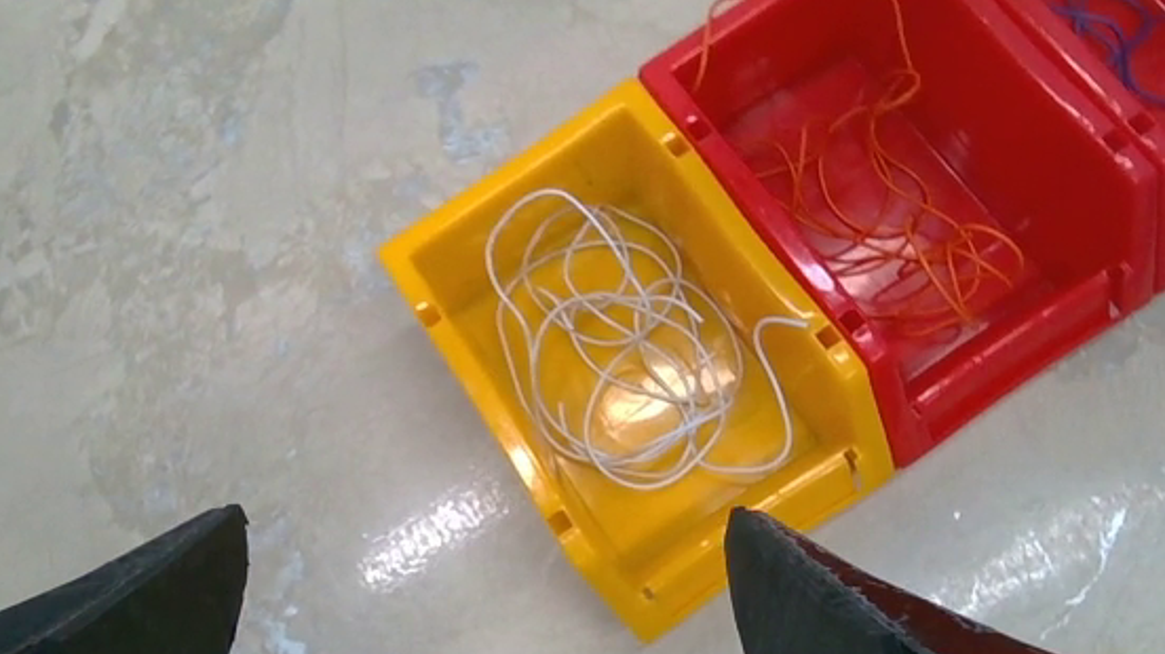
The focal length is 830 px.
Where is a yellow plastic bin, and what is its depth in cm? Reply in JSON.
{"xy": [644, 545], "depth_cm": 34.7}
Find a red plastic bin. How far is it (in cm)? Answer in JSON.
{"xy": [1018, 155], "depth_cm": 31.6}
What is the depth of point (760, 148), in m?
0.376
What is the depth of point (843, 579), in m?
0.104
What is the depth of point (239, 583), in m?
0.142
